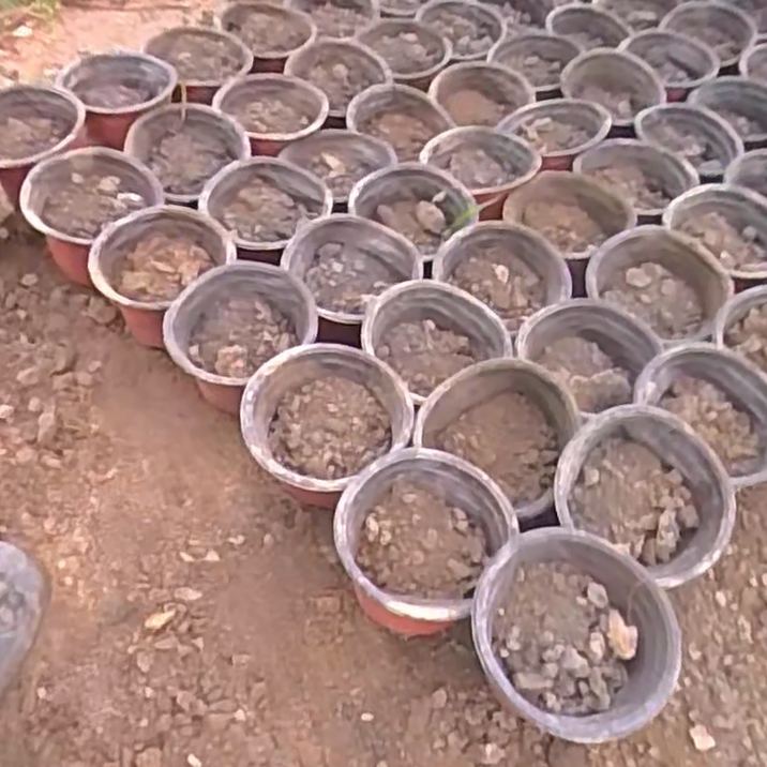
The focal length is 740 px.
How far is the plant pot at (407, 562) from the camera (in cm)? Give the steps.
Edge pixels: (467, 461), (372, 620)
Real span ≈ 10.7 cm
Span in pixels = √((467 - 372)² + (620 - 461)²) = 185 px
Depth = focal length × real span / span in pixels = 740 × 10.7 / 185 = 42.8 cm
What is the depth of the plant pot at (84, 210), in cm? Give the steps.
Edge pixels: (148, 168), (61, 271)
Real span ≈ 10.6 cm
Span in pixels = √((148 - 61)² + (271 - 168)²) = 135 px
Depth = focal length × real span / span in pixels = 740 × 10.6 / 135 = 58.1 cm
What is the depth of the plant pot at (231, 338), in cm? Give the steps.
Edge pixels: (188, 374), (296, 277)
Real span ≈ 9.9 cm
Span in pixels = √((296 - 188)² + (374 - 277)²) = 145 px
Depth = focal length × real span / span in pixels = 740 × 9.9 / 145 = 50.5 cm
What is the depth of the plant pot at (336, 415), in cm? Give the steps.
Edge pixels: (264, 471), (388, 366)
Real span ≈ 10.3 cm
Span in pixels = √((388 - 264)² + (471 - 366)²) = 162 px
Depth = focal length × real span / span in pixels = 740 × 10.3 / 162 = 47.0 cm
